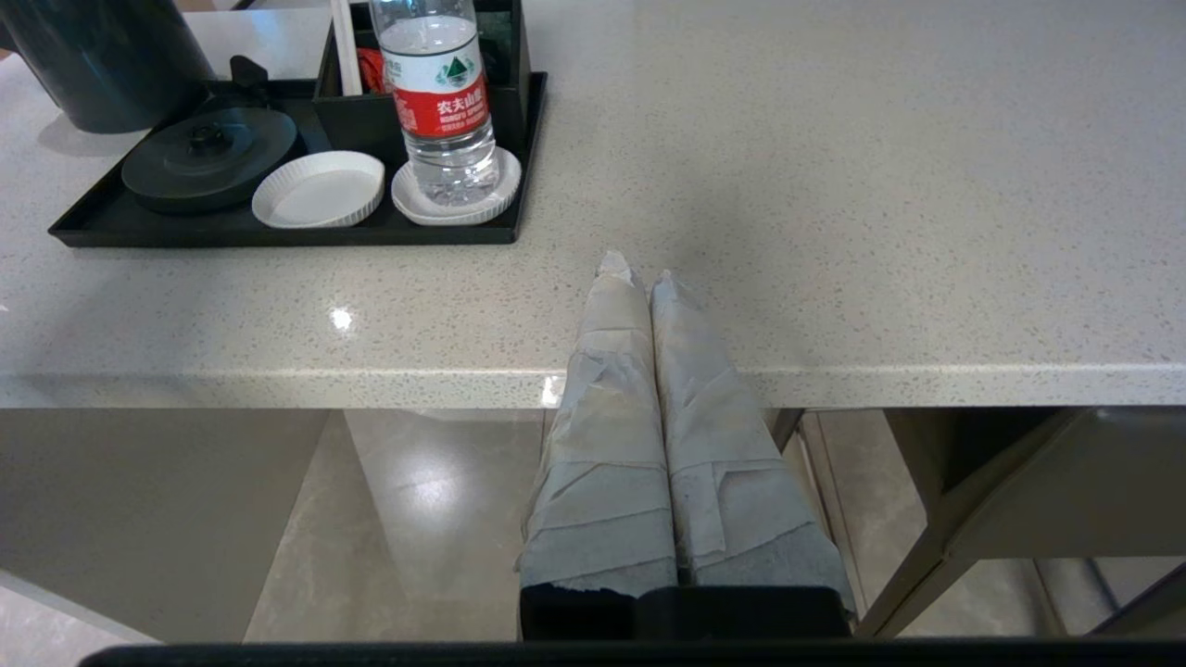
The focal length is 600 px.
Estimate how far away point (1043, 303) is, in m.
0.33
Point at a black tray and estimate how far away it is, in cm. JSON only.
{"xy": [105, 220], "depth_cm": 40.3}
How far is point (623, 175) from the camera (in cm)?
41.7
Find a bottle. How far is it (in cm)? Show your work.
Pixel: (426, 29)
Edge pixels: (395, 105), (485, 92)
Apparent size = √((485 - 395)² + (105 - 92)²) = 91 px
Physical size ≈ 5.5 cm
Distance = focal length · physical size / apparent size = 600 · 5.5 / 91 = 36.3 cm
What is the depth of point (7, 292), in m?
0.36
